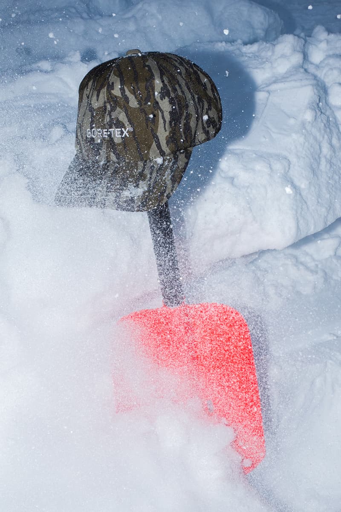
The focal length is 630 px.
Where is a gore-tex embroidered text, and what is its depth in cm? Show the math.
Pixel: (108, 132)
Endpoints: (86, 134), (132, 130)
Apparent size = √((132 − 86)² + (134 − 130)²) = 46 px
True size ≈ 6.0 cm
Depth = focal length × true size ÷ apparent size = 630 × 6.0 ÷ 46 = 82.2 cm
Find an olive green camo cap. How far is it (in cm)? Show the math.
Pixel: (138, 130)
Endpoints: (81, 205), (189, 61)
Apparent size = √((189 − 81)² + (205 − 61)²) = 180 px
True size ≈ 23.9 cm
Depth = focal length × true size ÷ apparent size = 630 × 23.9 ÷ 180 = 83.7 cm
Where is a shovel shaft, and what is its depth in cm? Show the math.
Pixel: (166, 255)
Endpoints: (157, 206), (174, 305)
Apparent size = √((174 − 157)² + (305 − 206)²) = 100 px
True size ≈ 15.1 cm
Depth = focal length × true size ÷ apparent size = 630 × 15.1 ÷ 100 = 95.1 cm
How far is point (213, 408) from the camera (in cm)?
100.5
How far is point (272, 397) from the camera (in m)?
1.092
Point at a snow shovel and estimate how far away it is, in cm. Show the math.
Pixel: (144, 178)
Endpoints: (117, 59), (246, 470)
Apparent size = √((246 − 117)² + (470 − 59)²) = 431 px
True size ≈ 59.4 cm
Depth = focal length × true size ÷ apparent size = 630 × 59.4 ÷ 431 = 86.8 cm
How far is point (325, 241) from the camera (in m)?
1.303
